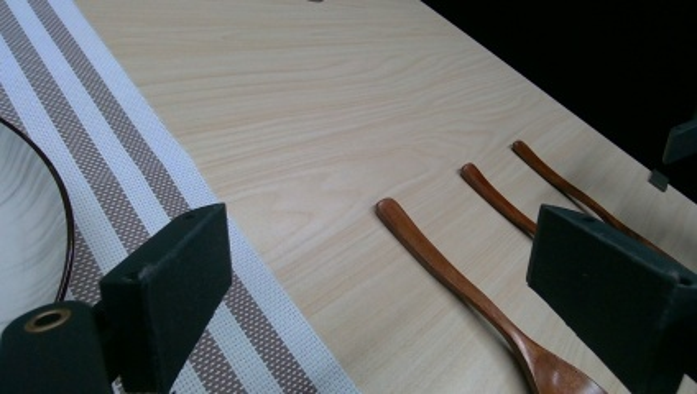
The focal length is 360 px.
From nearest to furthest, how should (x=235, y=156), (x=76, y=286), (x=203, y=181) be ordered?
(x=76, y=286)
(x=203, y=181)
(x=235, y=156)

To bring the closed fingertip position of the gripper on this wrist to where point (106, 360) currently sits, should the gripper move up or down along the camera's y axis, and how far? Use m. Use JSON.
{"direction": "down", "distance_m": 0.020}

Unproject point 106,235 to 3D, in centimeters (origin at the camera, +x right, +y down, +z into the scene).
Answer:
(-10.7, 1.7, 15.6)

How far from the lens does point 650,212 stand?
0.37 meters

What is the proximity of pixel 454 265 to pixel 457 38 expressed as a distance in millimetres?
423

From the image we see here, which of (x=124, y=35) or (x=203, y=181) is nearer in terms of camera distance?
(x=203, y=181)

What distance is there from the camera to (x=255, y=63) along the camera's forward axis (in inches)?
11.43

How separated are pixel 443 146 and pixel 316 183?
136mm

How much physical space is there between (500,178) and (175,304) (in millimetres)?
291

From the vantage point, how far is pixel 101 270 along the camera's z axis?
146 millimetres

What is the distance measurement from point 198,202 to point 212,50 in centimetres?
15.7

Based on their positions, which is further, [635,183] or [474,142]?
[635,183]

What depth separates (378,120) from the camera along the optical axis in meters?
0.30

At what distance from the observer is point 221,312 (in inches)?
6.00

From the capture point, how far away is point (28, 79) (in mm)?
197

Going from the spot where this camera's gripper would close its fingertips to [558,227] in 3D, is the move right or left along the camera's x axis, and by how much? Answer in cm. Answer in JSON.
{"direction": "right", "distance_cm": 3.5}

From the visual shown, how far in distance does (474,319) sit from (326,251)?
90mm

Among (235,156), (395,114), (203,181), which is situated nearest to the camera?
(203,181)

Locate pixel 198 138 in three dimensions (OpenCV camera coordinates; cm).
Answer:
(-9.1, -3.5, 21.4)

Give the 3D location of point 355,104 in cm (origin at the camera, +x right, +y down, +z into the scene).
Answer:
(0.6, -7.9, 30.3)

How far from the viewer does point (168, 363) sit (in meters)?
0.07

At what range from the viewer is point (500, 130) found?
36.9cm

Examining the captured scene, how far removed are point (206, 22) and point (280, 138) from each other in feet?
0.50

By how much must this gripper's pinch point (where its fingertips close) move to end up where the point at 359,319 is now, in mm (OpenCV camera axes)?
(-4, 52, 60)

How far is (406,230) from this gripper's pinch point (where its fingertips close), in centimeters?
10.7

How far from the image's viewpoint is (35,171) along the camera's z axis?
132mm

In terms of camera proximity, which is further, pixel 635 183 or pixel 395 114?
pixel 635 183
